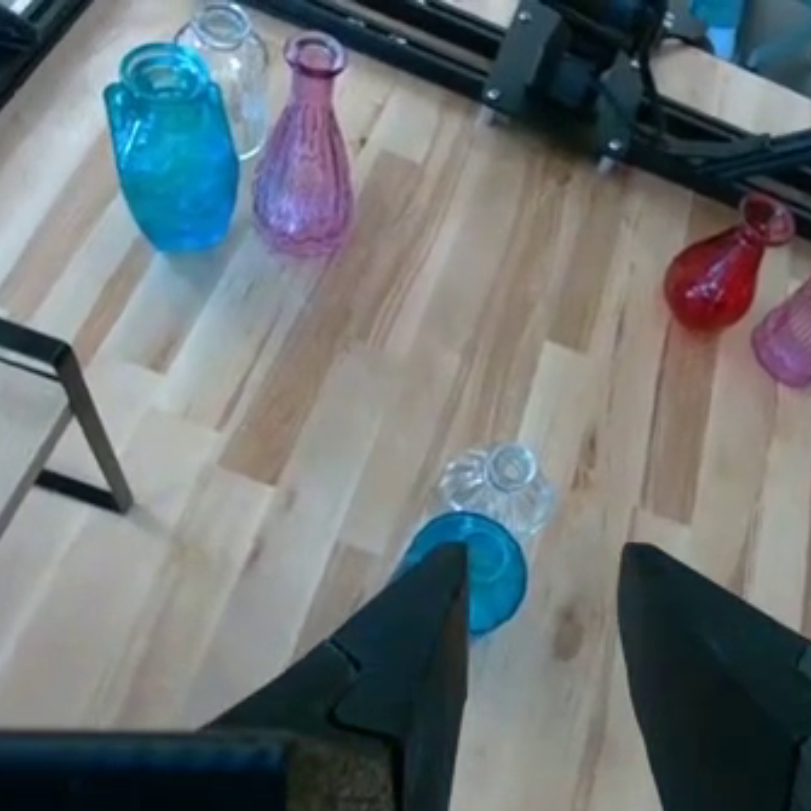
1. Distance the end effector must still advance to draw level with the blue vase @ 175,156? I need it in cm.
approx. 37.7 centimeters
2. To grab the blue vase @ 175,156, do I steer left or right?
left
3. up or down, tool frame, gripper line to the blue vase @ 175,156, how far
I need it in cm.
up: 5.7 centimeters
